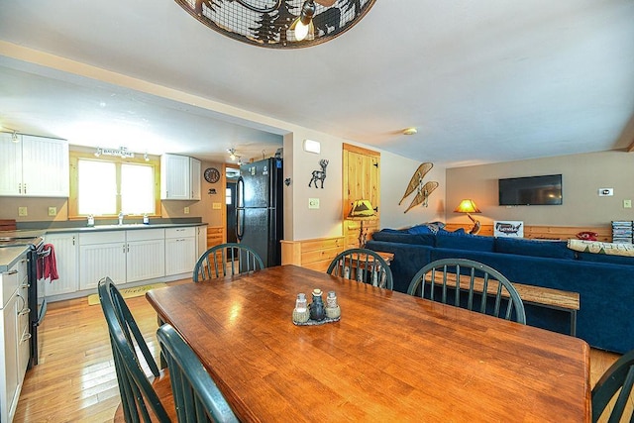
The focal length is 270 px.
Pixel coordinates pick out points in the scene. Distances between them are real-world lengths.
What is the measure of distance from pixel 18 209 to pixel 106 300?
4.30 metres

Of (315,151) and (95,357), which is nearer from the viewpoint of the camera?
(95,357)

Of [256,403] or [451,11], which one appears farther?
[451,11]

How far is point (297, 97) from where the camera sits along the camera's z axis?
228cm

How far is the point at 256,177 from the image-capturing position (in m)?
3.41

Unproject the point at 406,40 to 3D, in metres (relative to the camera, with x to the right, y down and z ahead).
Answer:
(0.51, -0.97, 1.51)

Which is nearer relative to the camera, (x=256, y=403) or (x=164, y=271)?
(x=256, y=403)

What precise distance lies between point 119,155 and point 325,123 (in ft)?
10.6

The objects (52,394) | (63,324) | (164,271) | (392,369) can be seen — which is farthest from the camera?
(164,271)

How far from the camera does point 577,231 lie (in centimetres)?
489

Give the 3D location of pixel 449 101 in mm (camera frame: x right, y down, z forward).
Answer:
(1190, -990, 2396)

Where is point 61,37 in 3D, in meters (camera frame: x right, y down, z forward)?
(-1.42, -0.97, 1.48)

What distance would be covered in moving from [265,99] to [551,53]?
2.02 m

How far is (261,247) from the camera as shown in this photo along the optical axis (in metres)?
3.27

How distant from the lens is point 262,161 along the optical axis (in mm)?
3328

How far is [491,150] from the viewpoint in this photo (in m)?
4.43

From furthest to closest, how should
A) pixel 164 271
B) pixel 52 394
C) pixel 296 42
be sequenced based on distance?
pixel 164 271 > pixel 52 394 > pixel 296 42

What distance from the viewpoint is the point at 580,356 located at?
2.65 ft

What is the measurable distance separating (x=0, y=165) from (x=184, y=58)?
3.30 metres

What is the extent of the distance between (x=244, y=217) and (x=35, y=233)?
2247 millimetres

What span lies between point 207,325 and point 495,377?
95 cm

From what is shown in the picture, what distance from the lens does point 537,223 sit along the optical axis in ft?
17.4

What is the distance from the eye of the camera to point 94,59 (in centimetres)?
171
